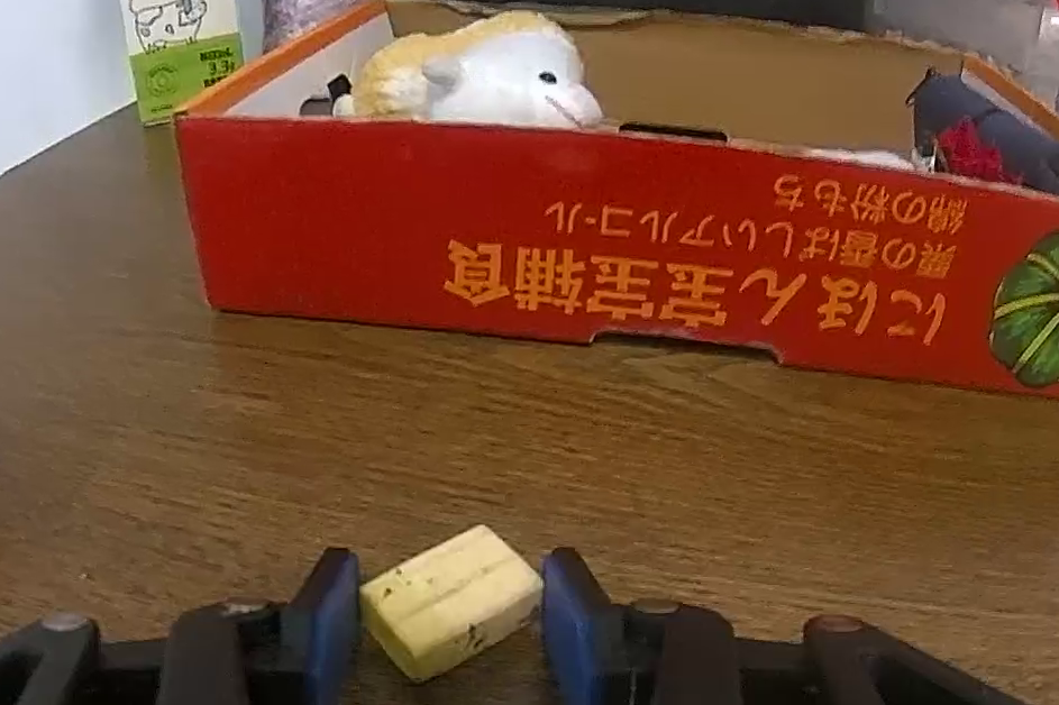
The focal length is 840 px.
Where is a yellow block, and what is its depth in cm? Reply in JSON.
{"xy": [453, 619], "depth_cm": 14.8}
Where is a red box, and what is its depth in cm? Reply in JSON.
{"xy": [675, 281], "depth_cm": 23.8}
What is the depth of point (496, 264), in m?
0.248
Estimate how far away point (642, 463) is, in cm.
21.5
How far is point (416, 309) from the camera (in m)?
0.265
